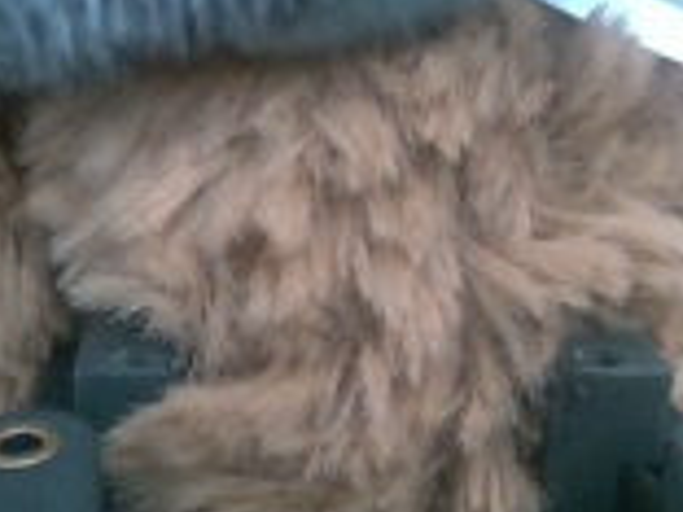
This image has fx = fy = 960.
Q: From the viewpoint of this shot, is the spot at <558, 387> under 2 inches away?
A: no
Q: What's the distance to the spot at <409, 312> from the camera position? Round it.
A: roughly 3 inches
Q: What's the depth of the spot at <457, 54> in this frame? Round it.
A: roughly 3 inches
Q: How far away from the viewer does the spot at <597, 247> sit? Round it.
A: roughly 3 inches
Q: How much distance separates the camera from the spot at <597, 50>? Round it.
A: roughly 3 inches
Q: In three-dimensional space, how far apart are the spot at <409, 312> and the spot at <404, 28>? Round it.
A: roughly 1 inch
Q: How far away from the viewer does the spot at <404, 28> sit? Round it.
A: roughly 3 inches
